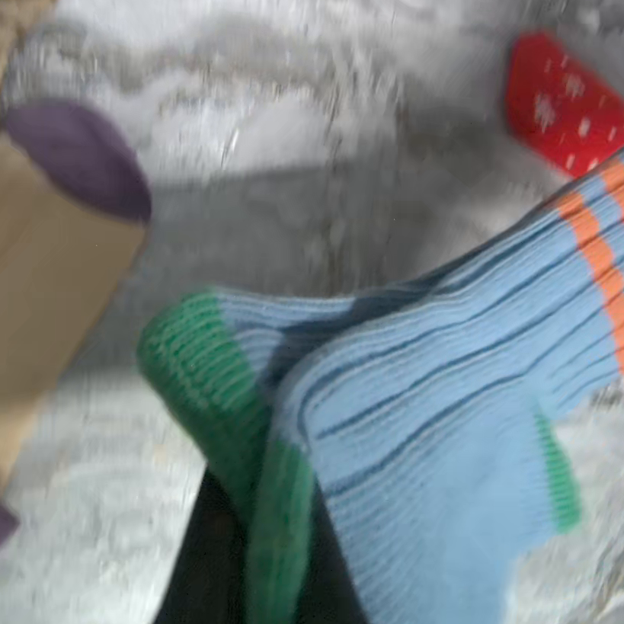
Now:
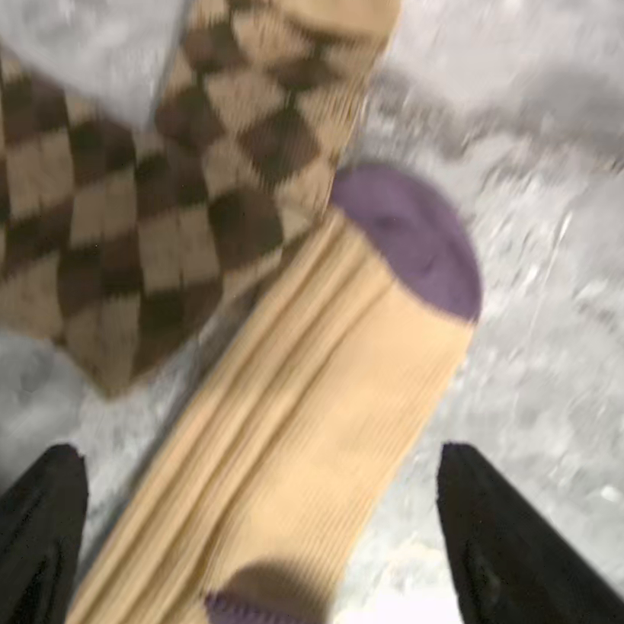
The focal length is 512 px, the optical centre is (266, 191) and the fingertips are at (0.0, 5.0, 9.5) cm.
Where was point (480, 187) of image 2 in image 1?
[157, 114]
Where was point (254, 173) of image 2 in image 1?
out of view
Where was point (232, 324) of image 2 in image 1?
out of view
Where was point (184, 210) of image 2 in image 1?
out of view
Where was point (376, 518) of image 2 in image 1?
[52, 400]
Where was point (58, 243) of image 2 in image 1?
out of view
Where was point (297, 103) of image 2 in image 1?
out of view
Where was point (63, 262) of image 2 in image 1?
out of view
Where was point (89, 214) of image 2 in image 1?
out of view
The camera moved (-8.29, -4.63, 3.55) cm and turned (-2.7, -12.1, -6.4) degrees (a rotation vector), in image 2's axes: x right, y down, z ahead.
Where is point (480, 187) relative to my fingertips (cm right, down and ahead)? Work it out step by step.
In image 1: (157, 114)
Lens distortion: small
With the camera's turn undone = (157, 114) rotated by (2.7, 12.1, 6.4) degrees = (277, 85)
Disparity in x = 277 − 480 = -203 px
Pixels from centre = 277 − 266 = 11 px
Depth = (focal length × move right − pixels from centre × move ahead) ÷ disparity = (512 × (-8.29) − 11 × 3.55) ÷ (-203) = (-4244.48 − 39.05) ÷ (-203) = -4283.53 ÷ (-203) = 21.1 cm
Right of the camera = (x − centre x) × depth ÷ focal length = (480 − 266) × 21.1 ÷ 512 = 8.8 cm
Down from the camera = (y − centre y) × depth ÷ focal length = (187 − 191) × 21.1 ÷ 512 = -0.2 cm
From the fingertips = (right, down, depth) − fingertips = (8.8, -0.2, 21.1) − (0.0, 5.0, 9.5) = (8.8, -5.2, 11.6) cm
Would the fingertips close on that exact spot? no
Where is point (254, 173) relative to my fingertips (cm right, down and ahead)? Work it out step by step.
In image 1: out of view, so can't triangulate
Estimated depth ≈ 17.6 cm
Right of the camera = (x − centre x) × depth ÷ focal length = (254 − 266) × 17.6 ÷ 512 = -0.4 cm
Down from the camera = (y − centre y) × depth ÷ focal length = (173 − 191) × 17.6 ÷ 512 = -0.6 cm
From the fingertips = (right, down, depth) − fingertips = (-0.4, -0.6, 17.6) − (0.0, 5.0, 9.5) = (-0.4, -5.6, 8.1) cm
Would the fingertips close on that exact spot? no
